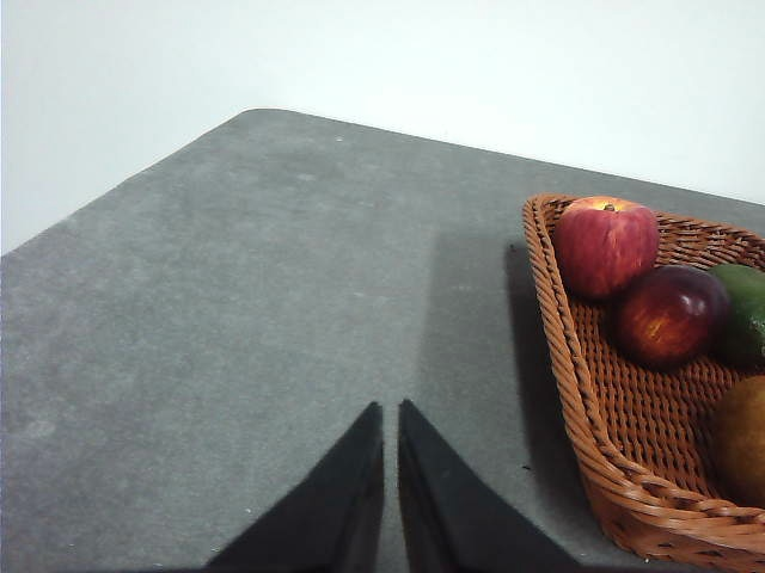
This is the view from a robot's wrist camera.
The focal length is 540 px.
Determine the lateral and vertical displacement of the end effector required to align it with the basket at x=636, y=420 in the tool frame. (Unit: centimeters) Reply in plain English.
For a straight-on approach to the basket at x=636, y=420, shift the end effector 13.4 cm to the right and 10.4 cm down.

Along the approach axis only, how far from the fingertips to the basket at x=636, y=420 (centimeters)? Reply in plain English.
In the gripper's forward direction, the gap from the tips to the basket at x=636, y=420 measures 15.1 cm.

